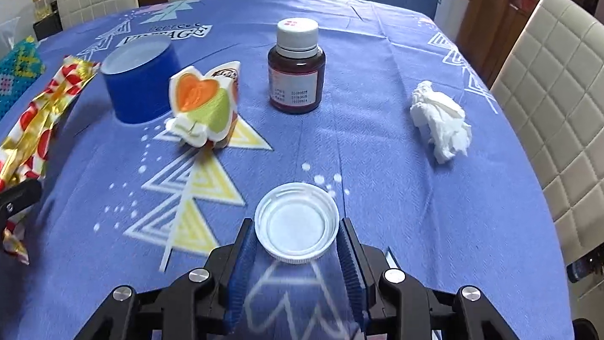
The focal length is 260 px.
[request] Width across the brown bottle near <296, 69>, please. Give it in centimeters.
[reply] That'd be about 4.2 cm.
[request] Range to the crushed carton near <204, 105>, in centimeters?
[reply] About 16.2 cm from the camera.
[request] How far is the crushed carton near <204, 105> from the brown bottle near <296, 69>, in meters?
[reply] Just about 0.068 m.
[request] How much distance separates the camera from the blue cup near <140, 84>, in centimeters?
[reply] It's 18.1 cm away.
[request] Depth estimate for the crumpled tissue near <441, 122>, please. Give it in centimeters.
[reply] 16.1 cm from the camera.
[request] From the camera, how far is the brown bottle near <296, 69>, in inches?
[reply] Roughly 7.0 in.
